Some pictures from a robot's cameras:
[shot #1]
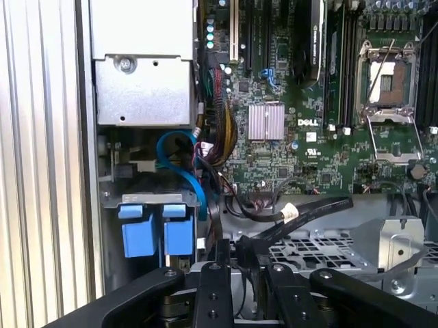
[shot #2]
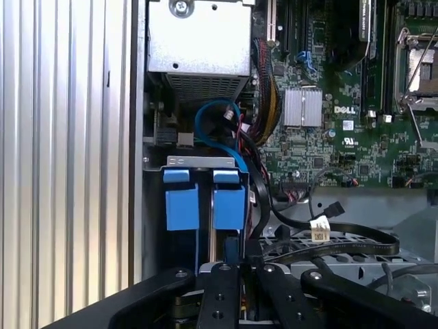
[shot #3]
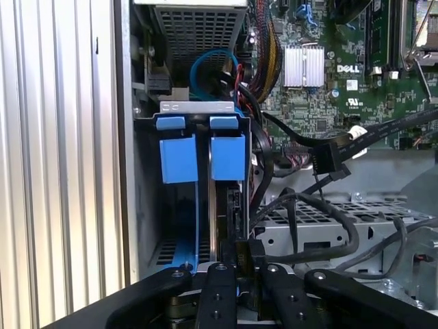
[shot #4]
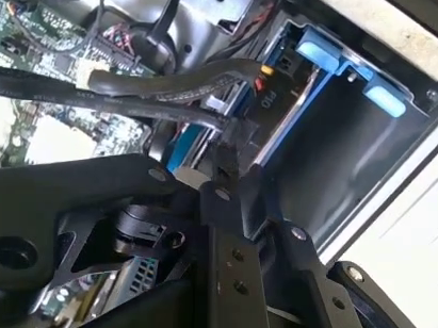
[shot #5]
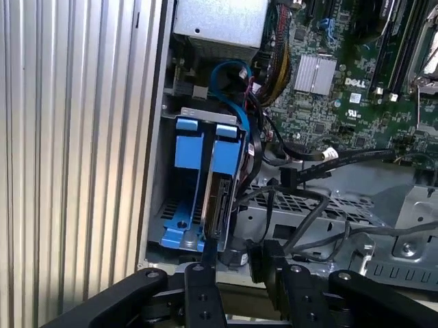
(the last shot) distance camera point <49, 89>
35.3 cm
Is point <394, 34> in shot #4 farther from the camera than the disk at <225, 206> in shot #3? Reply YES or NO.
NO
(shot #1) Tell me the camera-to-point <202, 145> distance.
29.6 cm
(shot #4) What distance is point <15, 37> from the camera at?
30.5 cm
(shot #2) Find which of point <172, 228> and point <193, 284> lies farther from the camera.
Point <172, 228>
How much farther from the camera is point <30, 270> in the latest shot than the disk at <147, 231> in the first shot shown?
21.3 cm
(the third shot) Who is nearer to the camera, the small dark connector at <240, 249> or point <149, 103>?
The small dark connector at <240, 249>
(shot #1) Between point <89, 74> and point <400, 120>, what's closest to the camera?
Point <89, 74>
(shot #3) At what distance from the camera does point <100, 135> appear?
30.5 cm
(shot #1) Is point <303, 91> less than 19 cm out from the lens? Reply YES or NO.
NO
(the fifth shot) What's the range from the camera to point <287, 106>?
34.2 cm
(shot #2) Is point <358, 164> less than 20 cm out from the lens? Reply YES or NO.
NO
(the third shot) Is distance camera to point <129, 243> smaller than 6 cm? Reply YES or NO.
NO
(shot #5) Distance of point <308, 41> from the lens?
32.2 cm
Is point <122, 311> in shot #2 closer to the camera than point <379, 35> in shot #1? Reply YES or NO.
YES
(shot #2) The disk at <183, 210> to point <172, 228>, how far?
1.4 cm
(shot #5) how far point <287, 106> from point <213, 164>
16.9 cm
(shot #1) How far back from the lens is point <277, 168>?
34.2 cm
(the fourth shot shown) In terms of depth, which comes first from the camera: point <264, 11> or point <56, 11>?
Point <264, 11>
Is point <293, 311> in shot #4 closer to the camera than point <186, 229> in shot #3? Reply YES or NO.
YES
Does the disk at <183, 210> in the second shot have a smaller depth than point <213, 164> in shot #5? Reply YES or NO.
YES
